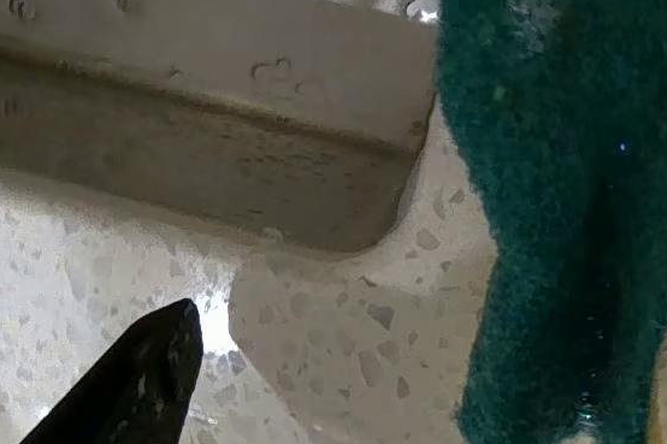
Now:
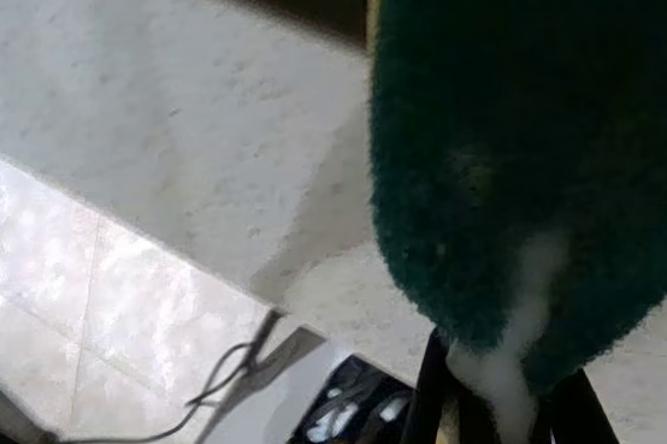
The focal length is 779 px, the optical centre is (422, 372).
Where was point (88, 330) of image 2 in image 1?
out of view
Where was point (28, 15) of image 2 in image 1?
out of view
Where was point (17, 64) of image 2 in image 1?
out of view
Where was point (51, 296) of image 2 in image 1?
out of view
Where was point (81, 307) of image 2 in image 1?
out of view
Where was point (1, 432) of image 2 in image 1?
out of view
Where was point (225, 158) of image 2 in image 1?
out of view
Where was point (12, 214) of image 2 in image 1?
out of view
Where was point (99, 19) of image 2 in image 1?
out of view
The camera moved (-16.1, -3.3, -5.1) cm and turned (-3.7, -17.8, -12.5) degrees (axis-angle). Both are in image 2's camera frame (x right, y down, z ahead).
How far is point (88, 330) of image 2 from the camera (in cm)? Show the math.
Match in image 1: out of view, so can't triangulate
Depth ≈ 160.1 cm
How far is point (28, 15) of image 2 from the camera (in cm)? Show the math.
Match in image 1: out of view, so can't triangulate
Depth ≈ 32.5 cm
